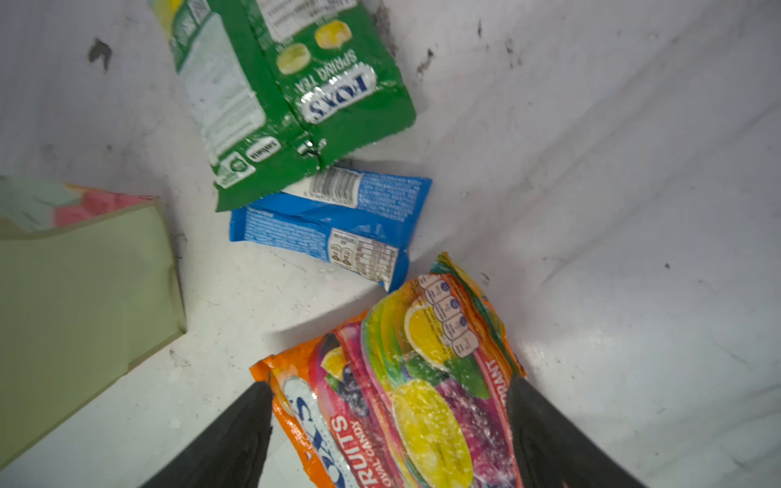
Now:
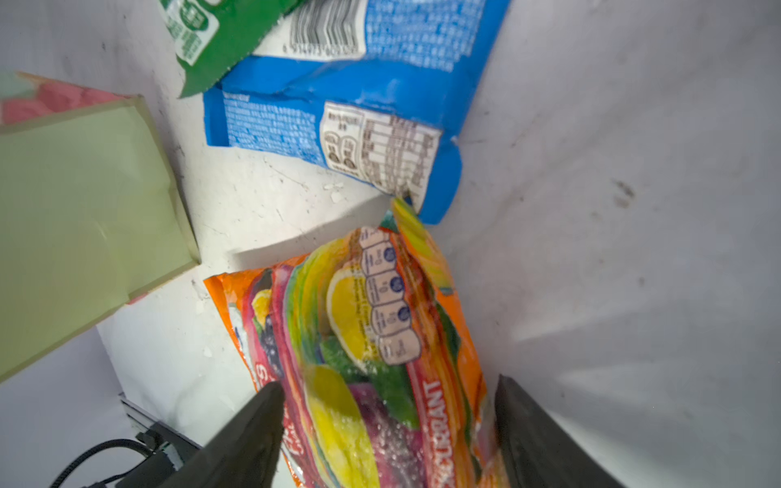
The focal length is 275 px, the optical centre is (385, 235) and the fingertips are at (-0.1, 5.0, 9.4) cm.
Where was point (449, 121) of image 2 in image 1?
[402, 244]
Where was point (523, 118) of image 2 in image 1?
[438, 240]
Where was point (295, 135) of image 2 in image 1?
[307, 242]
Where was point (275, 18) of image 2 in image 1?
[300, 176]
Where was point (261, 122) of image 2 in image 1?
[282, 231]
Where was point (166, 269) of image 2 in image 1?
[158, 340]
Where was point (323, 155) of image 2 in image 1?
[328, 255]
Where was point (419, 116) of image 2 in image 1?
[388, 241]
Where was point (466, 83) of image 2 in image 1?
[410, 226]
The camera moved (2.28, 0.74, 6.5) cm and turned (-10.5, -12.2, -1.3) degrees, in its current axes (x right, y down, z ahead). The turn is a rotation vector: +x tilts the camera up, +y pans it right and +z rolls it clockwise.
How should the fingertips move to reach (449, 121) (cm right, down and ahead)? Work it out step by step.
In image 1: (402, 244)
Lens distortion: small, but non-square pixels can throw off triangulation
Estimated depth ≈ 7.7 cm
Right of the camera ≈ 1.8 cm
Down from the camera ≈ -3.0 cm
From the fingertips = (right, down, depth) − fingertips = (1.8, -3.0, 7.7) − (-0.1, 5.0, 9.4) = (1.9, -8.0, -1.7) cm
Would closing now pinch that exact spot? no
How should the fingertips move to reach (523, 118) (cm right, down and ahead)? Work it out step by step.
In image 1: (438, 240)
Lens distortion: small, but non-square pixels can throw off triangulation
Estimated depth ≈ 7.7 cm
Right of the camera ≈ 3.8 cm
Down from the camera ≈ -3.1 cm
From the fingertips = (right, down, depth) − fingertips = (3.8, -3.1, 7.7) − (-0.1, 5.0, 9.4) = (3.9, -8.1, -1.7) cm
Would closing now pinch that exact spot? no
